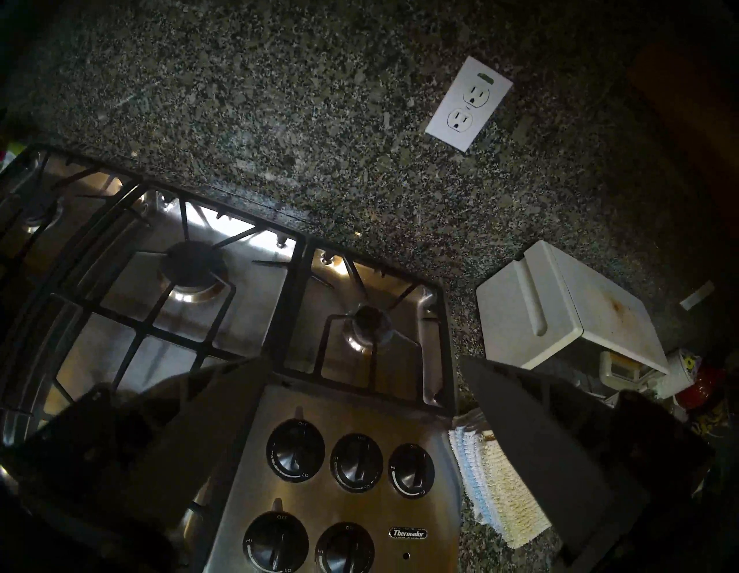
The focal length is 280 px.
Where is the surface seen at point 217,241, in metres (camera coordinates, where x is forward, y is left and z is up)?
(0.421, 0.227, 0.065)

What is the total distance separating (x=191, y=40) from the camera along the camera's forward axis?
309 millimetres

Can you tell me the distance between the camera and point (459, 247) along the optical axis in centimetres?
54.3

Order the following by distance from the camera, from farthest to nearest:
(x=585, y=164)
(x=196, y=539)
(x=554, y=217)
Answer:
(x=554, y=217), (x=585, y=164), (x=196, y=539)

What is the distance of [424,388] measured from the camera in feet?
1.33

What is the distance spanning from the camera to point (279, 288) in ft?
1.35

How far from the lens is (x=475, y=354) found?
515mm

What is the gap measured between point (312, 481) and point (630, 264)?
703mm

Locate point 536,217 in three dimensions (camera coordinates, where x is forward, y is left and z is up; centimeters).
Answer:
(46.7, -30.1, 11.5)

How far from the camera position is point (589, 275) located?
47.5cm

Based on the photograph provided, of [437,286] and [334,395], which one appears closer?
[334,395]

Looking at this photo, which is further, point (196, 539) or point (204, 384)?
point (196, 539)

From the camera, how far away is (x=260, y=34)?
0.31 meters

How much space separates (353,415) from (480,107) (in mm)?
439

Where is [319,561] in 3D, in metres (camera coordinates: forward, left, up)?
(0.245, 0.047, -0.292)

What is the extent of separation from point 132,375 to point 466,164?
0.52 m

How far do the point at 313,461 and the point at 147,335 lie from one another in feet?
0.79

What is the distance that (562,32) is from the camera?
253 millimetres

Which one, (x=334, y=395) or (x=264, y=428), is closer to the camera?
(x=264, y=428)

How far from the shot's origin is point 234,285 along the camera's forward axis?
0.38 metres

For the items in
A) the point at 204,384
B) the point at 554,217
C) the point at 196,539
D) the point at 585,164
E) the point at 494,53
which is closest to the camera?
the point at 204,384

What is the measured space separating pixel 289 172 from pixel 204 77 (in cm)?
18.9

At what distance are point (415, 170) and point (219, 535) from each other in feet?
1.73
